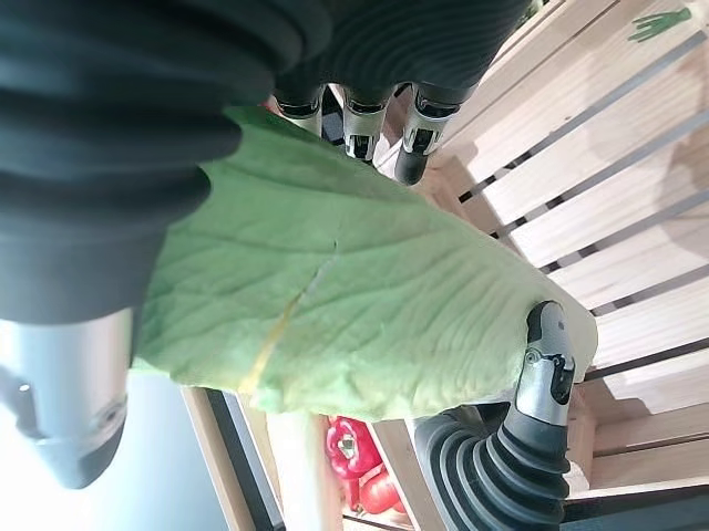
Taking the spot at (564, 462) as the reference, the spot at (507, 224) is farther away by 37.8 cm.
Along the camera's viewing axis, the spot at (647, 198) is 43.8 cm out.
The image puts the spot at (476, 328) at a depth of 14.6 cm.
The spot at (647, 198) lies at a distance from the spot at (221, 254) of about 55.3 cm.
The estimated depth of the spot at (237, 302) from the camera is 8.8 cm.
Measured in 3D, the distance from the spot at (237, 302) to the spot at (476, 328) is 10.3 cm.
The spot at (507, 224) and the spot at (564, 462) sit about 44.5 cm from each other.
